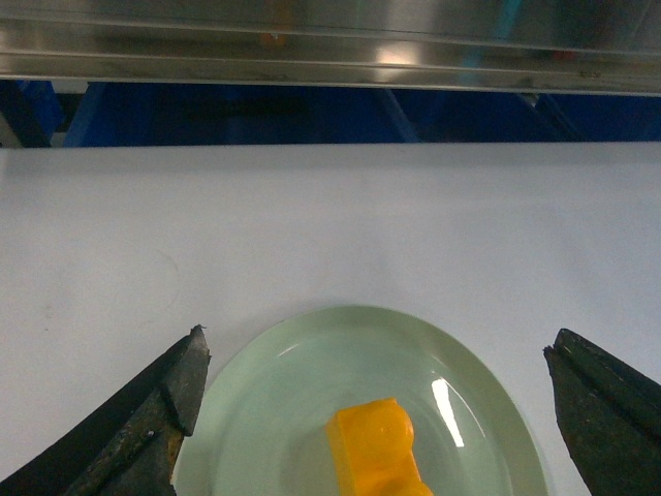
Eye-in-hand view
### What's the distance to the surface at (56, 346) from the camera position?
23.2 centimeters

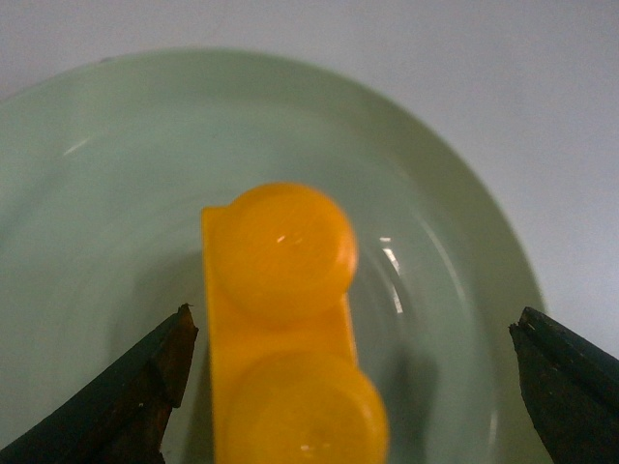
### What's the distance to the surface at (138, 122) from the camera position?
12.7 centimeters

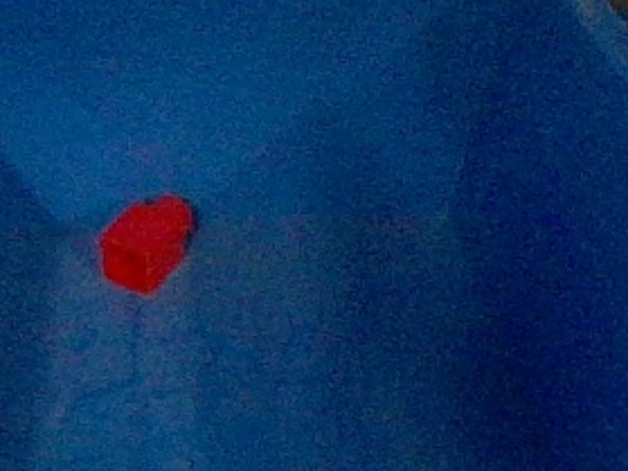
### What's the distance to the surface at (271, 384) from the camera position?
45.4 centimeters

